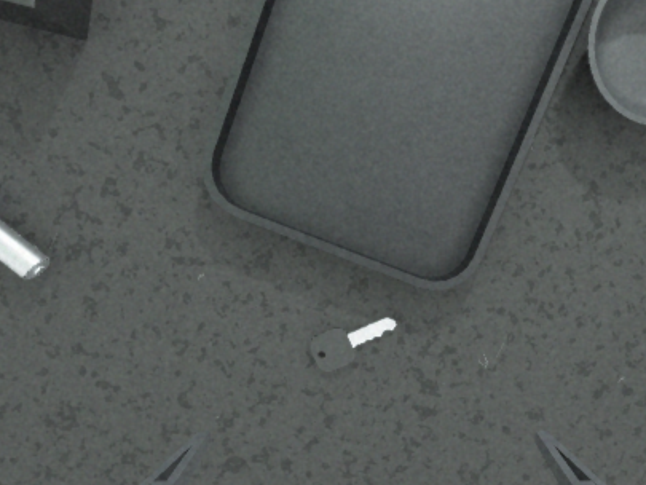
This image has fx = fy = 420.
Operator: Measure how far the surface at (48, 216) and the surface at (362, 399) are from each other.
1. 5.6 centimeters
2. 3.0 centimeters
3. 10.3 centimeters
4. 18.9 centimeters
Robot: 4
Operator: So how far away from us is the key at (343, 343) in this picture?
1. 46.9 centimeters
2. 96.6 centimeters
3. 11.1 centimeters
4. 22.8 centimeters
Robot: 4
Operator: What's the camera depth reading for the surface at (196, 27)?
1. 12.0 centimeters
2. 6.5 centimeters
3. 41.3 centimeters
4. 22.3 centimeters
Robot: 4
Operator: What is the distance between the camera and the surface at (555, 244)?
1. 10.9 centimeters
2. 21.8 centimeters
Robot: 2
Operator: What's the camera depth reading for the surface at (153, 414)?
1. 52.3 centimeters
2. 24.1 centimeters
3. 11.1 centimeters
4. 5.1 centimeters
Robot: 2
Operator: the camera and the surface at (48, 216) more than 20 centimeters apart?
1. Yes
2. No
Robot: 1
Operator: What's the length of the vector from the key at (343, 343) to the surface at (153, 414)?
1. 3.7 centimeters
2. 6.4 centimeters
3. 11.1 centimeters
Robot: 3
